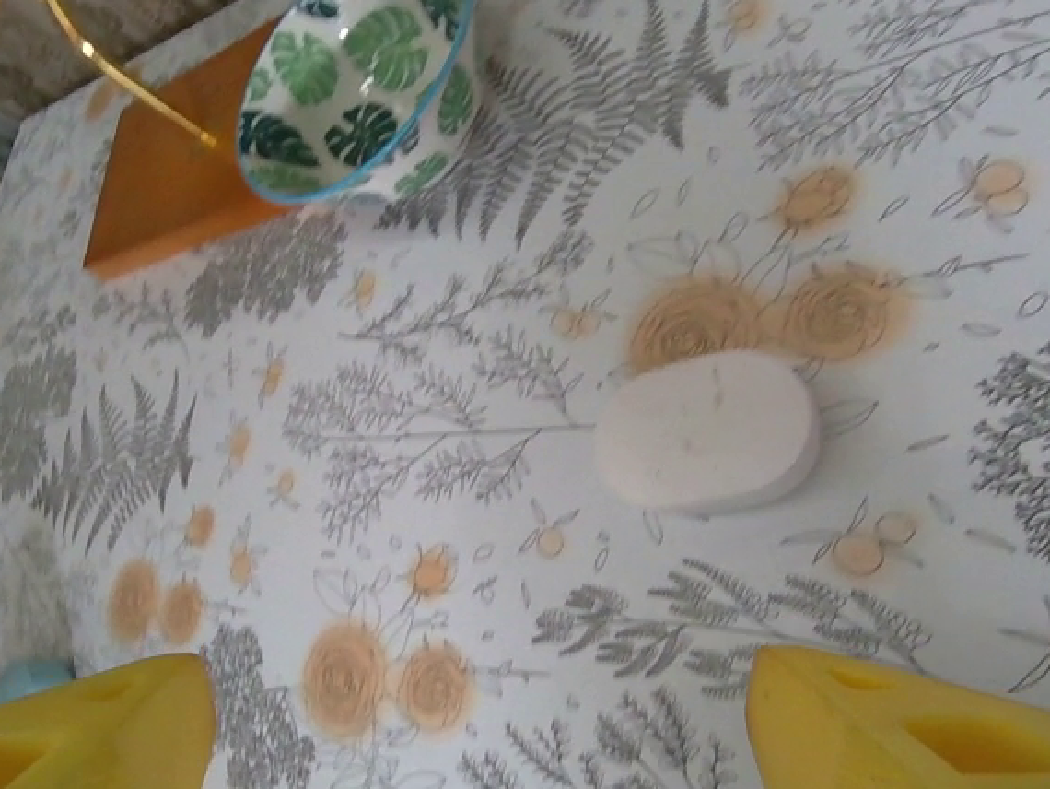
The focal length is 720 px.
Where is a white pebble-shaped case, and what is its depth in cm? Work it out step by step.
Pixel: (706, 432)
Opposite edges: (594, 447), (821, 419)
Apparent span = √((821 - 594)² + (447 - 419)²) = 229 px
Actual span ≈ 6.0 cm
Distance = focal length · actual span / apparent span = 720 · 6.0 / 229 = 18.9 cm
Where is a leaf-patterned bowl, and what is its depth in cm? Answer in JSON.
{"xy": [360, 72], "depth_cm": 33.2}
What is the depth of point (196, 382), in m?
0.373
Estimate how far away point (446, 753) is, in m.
0.234
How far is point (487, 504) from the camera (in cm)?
25.3
